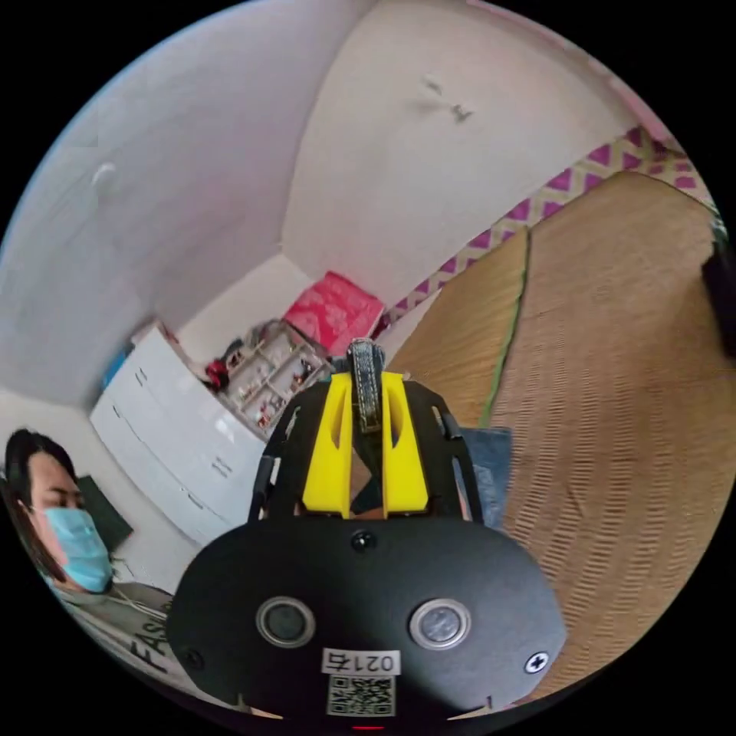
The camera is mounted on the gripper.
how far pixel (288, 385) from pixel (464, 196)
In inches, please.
~132.1 in

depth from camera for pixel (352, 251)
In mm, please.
~2840 mm

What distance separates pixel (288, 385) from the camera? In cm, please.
~326.9 cm

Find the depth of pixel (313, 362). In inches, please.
~133.0 in

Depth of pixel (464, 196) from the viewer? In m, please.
~1.513 m

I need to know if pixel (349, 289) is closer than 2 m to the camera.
no

